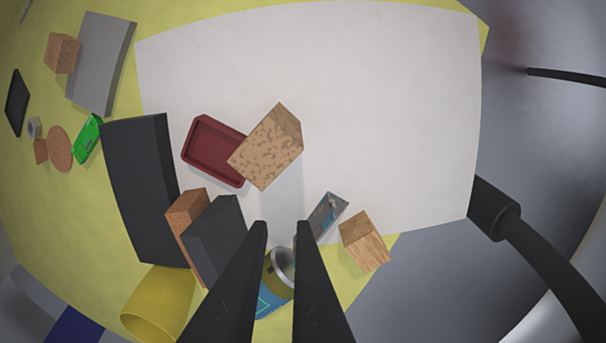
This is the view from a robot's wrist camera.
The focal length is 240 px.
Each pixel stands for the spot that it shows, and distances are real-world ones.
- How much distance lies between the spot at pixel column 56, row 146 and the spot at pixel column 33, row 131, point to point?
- 6.7 centimeters
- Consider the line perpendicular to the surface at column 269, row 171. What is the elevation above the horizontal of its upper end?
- 90 degrees
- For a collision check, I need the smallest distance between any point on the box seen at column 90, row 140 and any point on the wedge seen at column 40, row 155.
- 10.7 centimeters
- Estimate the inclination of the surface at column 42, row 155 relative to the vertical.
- 0 degrees
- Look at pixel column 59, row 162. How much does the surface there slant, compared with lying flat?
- 0 degrees
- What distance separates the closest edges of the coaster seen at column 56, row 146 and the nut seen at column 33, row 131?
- 2.6 centimeters
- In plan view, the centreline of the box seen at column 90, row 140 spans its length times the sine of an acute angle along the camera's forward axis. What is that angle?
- 35 degrees
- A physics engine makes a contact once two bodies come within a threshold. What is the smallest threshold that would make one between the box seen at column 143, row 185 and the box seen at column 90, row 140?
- 1.5 centimeters
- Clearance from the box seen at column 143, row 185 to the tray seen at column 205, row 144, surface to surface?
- 2.1 centimeters
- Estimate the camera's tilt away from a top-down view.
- 21 degrees
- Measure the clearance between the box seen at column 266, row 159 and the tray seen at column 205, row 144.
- 0.7 centimeters
